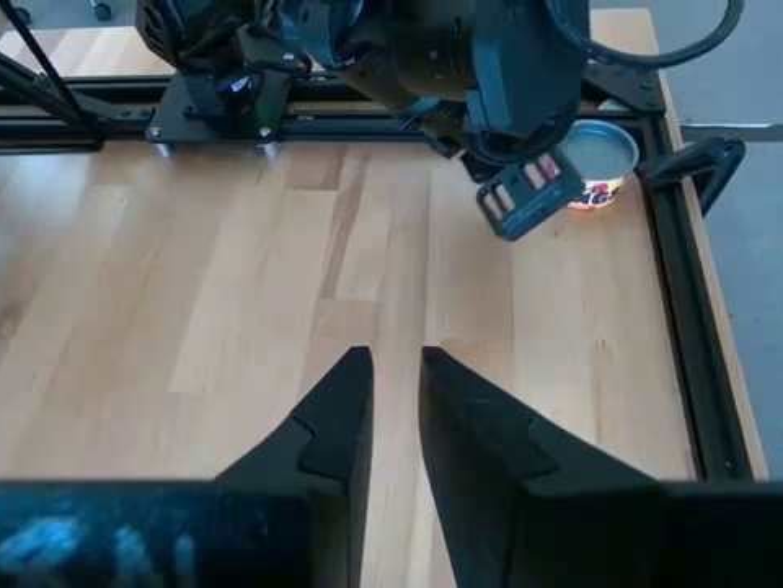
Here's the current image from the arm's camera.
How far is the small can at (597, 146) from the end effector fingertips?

approx. 36.3 centimetres

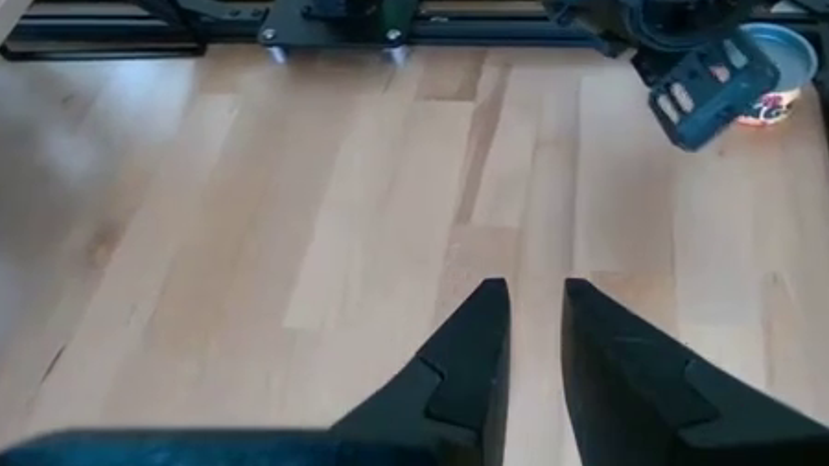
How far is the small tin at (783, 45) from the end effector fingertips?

approx. 37.1 centimetres

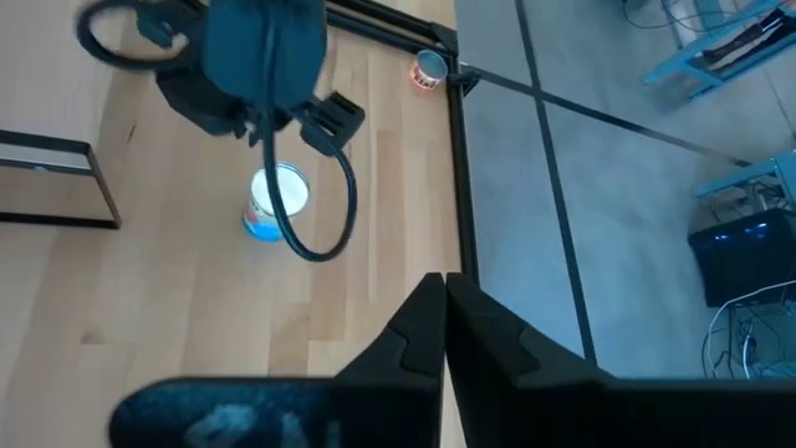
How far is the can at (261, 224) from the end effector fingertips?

approx. 41.7 centimetres

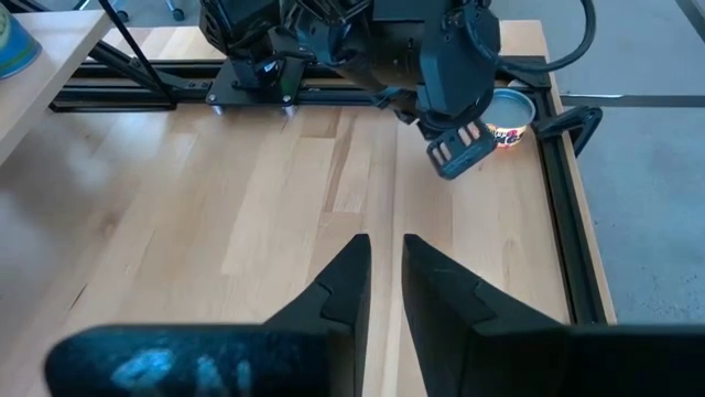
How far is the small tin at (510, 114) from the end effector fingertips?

approx. 35.8 centimetres

